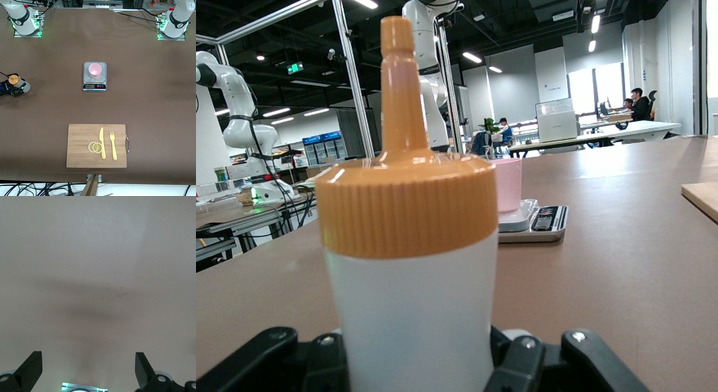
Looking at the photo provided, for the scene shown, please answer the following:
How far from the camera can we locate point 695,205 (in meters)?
0.523

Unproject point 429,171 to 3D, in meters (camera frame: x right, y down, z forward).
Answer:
(-0.007, -0.006, 0.076)

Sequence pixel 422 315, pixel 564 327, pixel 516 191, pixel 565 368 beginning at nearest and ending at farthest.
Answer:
1. pixel 422 315
2. pixel 565 368
3. pixel 564 327
4. pixel 516 191

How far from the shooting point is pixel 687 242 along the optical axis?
0.395 metres

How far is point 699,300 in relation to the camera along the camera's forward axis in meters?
0.279

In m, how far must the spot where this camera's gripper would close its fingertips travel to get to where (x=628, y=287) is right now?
0.242

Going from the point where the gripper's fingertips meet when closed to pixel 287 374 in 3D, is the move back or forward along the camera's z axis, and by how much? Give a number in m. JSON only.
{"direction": "back", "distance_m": 0.067}

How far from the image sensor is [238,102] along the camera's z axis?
1.526 m

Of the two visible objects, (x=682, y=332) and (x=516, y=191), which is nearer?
(x=682, y=332)

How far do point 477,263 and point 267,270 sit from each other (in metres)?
0.588

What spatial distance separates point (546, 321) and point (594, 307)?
0.161 feet

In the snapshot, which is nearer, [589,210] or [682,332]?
[682,332]

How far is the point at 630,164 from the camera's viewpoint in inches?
39.14

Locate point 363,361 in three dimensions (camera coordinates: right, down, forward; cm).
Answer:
(-2.5, 4.4, 8.4)

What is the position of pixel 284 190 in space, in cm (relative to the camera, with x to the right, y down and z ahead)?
(-89.6, -3.4, 161.1)

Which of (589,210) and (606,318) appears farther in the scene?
(589,210)

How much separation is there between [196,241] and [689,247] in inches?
63.48

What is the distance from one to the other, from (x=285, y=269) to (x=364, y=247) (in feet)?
1.800

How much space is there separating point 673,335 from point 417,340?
0.827ft

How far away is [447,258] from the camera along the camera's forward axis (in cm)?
7.6

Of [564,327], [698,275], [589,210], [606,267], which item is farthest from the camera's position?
[589,210]

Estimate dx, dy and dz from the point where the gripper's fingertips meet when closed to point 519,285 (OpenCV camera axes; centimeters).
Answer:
(7.9, 4.1, 19.5)

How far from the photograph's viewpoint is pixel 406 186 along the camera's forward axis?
0.237 feet

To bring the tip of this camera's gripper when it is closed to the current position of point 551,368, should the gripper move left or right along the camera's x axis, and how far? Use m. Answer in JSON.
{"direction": "right", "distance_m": 0.040}

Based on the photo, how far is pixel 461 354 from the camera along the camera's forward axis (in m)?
0.084

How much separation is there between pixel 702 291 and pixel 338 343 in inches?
12.87

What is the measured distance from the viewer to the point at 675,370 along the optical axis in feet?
0.692
